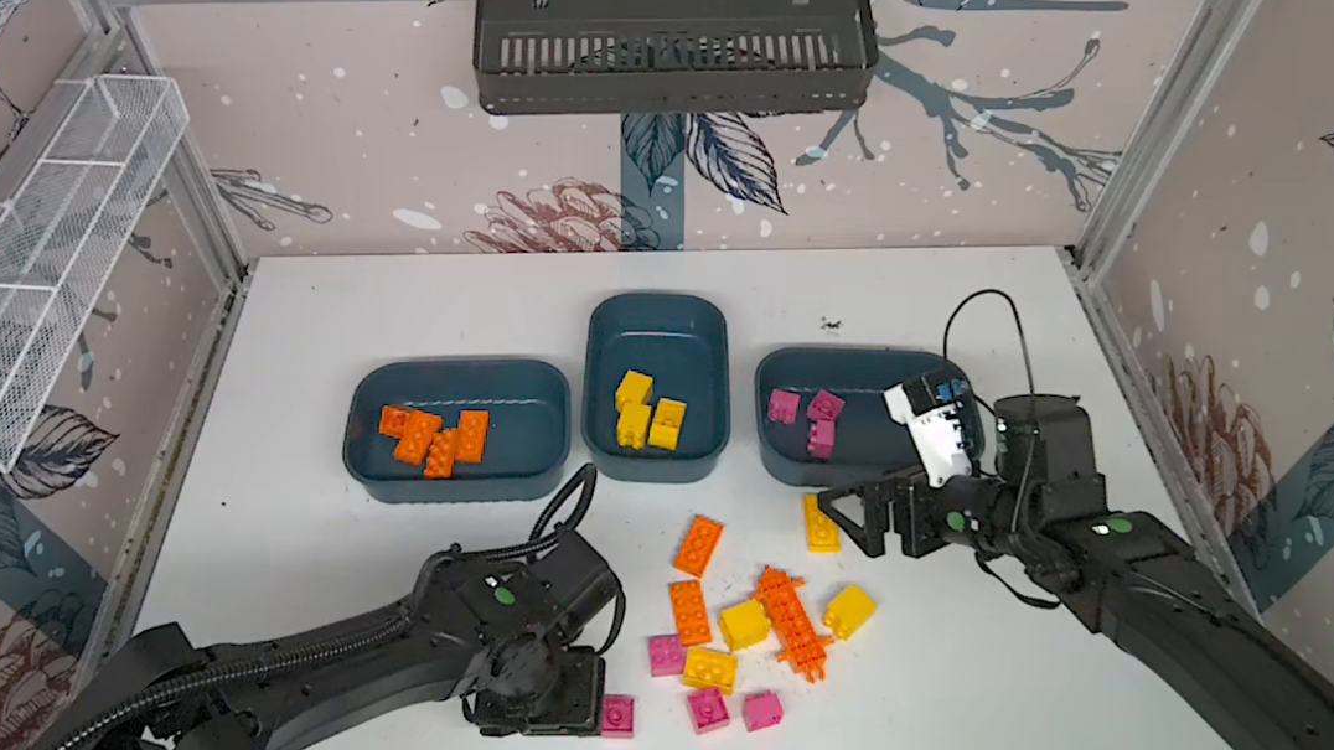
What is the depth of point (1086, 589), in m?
0.600
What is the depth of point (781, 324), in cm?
118.2
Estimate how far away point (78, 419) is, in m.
0.959
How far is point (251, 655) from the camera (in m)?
0.484
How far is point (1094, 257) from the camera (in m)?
1.266
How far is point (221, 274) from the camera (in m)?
1.274
